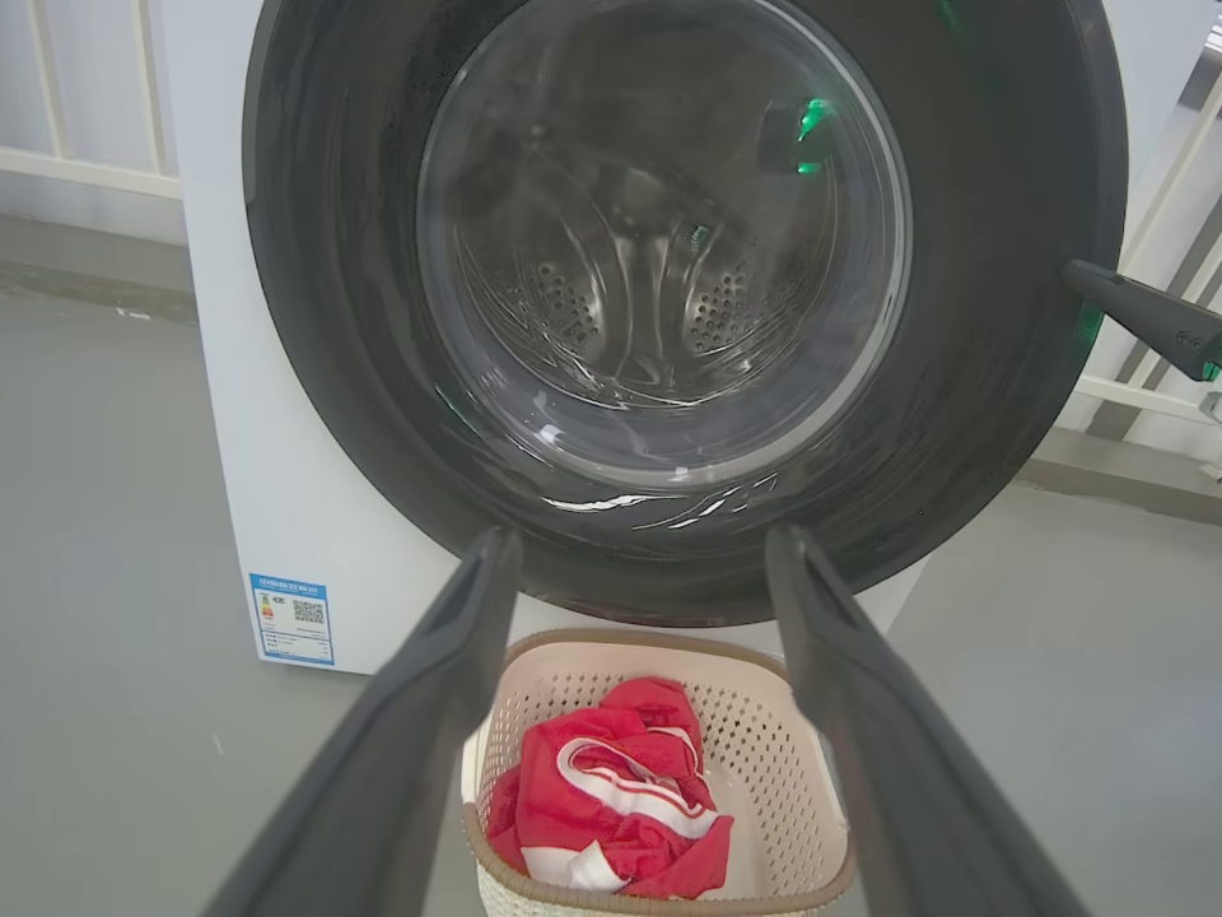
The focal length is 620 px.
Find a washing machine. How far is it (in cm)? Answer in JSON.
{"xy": [633, 250], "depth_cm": 45.1}
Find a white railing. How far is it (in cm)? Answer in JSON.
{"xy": [73, 167], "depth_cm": 120.4}
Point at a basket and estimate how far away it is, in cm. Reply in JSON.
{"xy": [791, 867], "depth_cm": 52.1}
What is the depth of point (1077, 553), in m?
1.233
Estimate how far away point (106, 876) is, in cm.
45.7
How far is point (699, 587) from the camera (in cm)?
48.7
